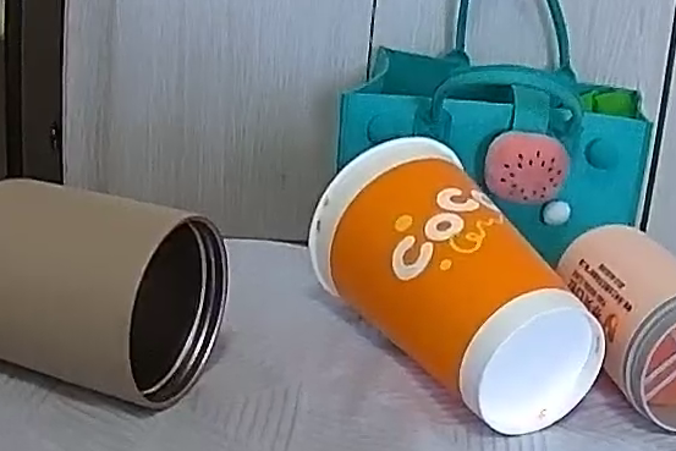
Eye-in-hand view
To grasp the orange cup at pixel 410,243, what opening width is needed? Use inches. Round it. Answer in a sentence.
Side to side, the width of the orange cup at pixel 410,243 is about 3 in.
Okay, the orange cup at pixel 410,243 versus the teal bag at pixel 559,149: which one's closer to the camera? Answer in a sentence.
Of the teal bag at pixel 559,149 and the orange cup at pixel 410,243, the one nearer the lens is the orange cup.
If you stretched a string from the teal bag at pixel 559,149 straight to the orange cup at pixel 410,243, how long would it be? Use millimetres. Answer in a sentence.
In the real scene, the teal bag at pixel 559,149 and the orange cup at pixel 410,243 are separated by 474 mm, point to point.
